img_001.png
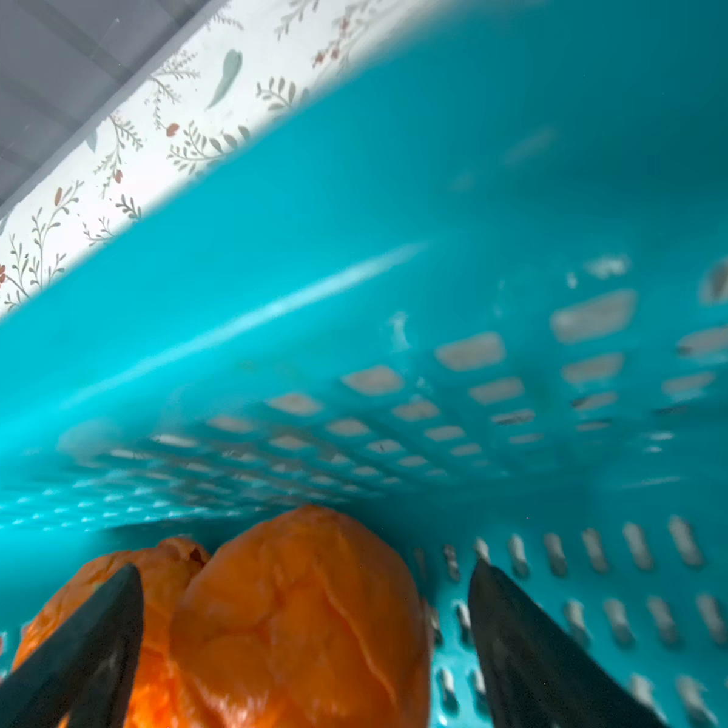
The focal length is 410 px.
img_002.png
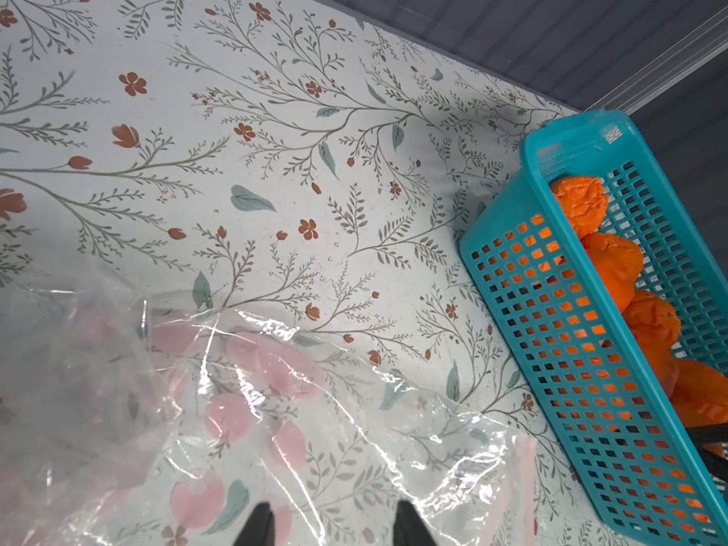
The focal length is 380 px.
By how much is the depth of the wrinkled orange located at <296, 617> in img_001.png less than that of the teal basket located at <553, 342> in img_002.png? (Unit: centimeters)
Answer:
22.3 cm
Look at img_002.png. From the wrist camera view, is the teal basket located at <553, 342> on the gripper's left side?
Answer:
no
